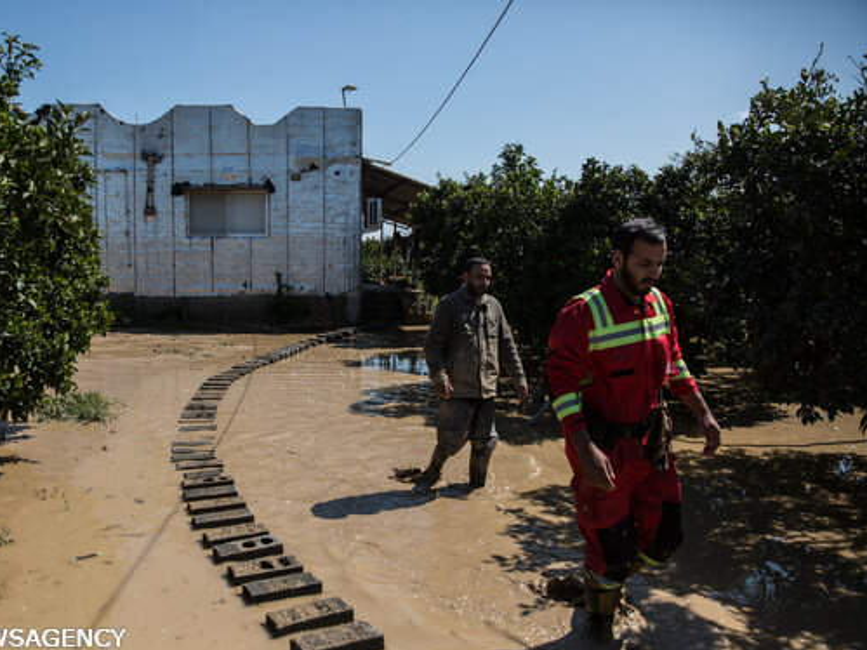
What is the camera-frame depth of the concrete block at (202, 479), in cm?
639.8
